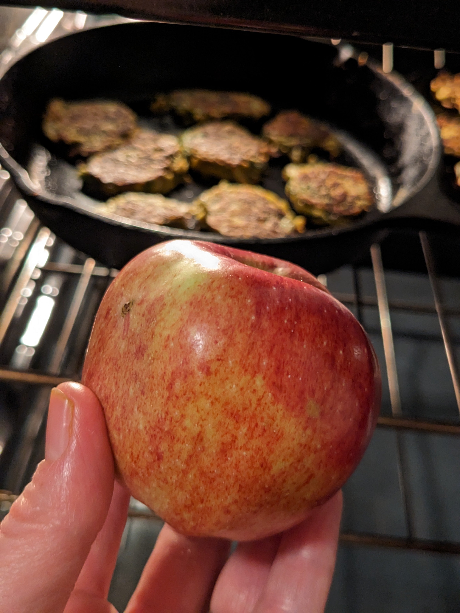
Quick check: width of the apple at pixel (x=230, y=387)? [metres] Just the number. 0.080
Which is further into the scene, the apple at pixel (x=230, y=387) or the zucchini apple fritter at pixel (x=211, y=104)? zucchini apple fritter
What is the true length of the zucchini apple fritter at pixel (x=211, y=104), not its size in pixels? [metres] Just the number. 0.065
